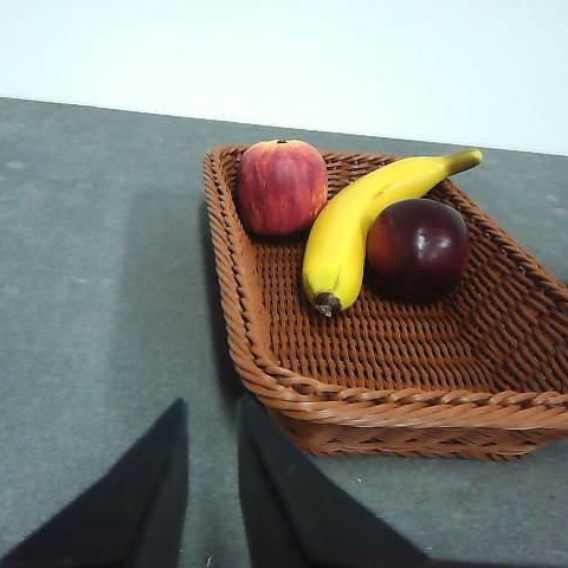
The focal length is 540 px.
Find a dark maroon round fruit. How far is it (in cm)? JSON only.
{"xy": [418, 246], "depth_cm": 33.4}
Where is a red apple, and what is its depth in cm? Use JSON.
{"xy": [282, 186], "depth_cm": 37.8}
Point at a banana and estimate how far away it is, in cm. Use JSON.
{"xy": [359, 220], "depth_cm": 36.8}
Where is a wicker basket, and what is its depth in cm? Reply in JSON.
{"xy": [394, 407], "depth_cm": 20.7}
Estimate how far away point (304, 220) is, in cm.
39.5
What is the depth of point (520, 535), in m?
0.236
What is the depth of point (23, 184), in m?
0.475
